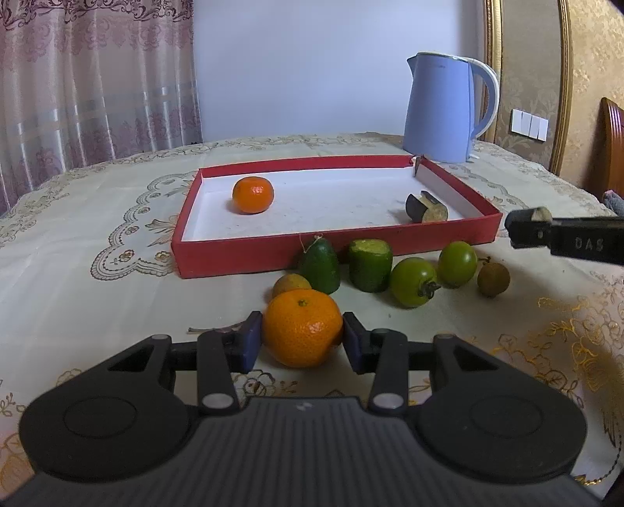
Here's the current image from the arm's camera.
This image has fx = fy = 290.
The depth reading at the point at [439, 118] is 49.8 cm.
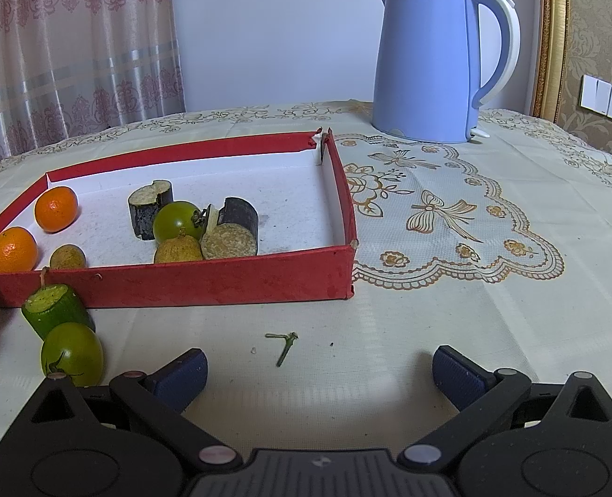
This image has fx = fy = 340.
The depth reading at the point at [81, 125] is 89.1 cm.
